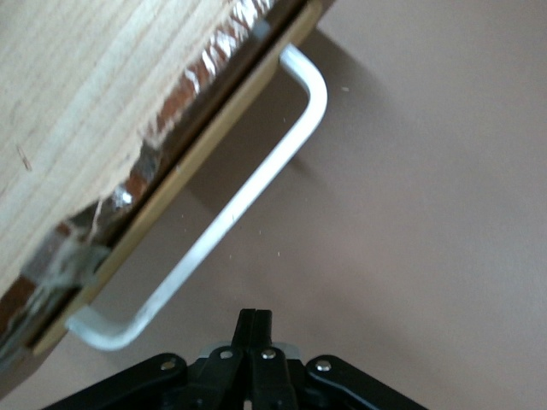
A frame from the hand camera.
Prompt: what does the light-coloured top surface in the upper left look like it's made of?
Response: it looks like wood, with a pale visible grain.

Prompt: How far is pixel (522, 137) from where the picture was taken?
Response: Its depth is about 26.9 cm.

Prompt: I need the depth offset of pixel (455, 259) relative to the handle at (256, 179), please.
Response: About 13.8 cm.

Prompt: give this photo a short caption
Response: black gripper near a pale handle

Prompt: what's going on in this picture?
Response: a black gripper at the bottom edge is close to a pale bar handle on the front of a wooden piece with ragged tape along its edge, above a plain greyish-brown surface.

